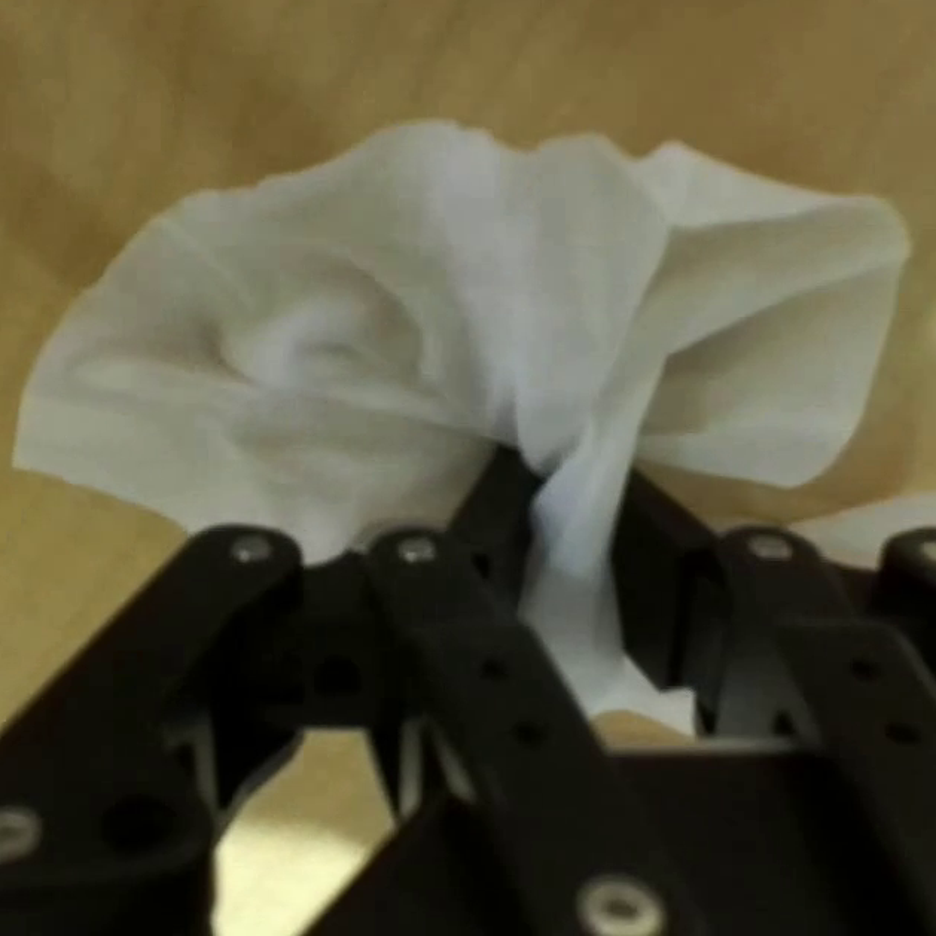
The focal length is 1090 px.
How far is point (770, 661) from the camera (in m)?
0.10
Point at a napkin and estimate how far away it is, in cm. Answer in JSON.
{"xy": [351, 325], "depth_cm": 15.0}
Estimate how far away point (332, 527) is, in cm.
16.3
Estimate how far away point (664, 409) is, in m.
0.16
